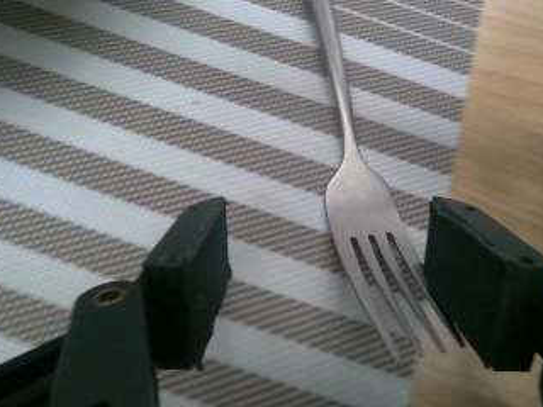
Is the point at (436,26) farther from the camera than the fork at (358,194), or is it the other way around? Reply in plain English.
Of the point at (436,26) and the fork at (358,194), the one with the larger depth is the point at (436,26).

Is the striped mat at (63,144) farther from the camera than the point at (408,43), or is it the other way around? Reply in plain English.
Of the striped mat at (63,144) and the point at (408,43), the one with the larger depth is the point at (408,43).

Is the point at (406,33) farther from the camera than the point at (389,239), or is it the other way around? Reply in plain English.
Of the point at (406,33) and the point at (389,239), the one with the larger depth is the point at (406,33).

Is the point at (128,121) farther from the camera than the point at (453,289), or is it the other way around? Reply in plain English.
Of the point at (128,121) and the point at (453,289), the one with the larger depth is the point at (128,121).

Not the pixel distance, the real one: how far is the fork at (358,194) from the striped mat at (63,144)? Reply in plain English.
The 3D distance between the fork at (358,194) and the striped mat at (63,144) comes to 9.7 centimeters.

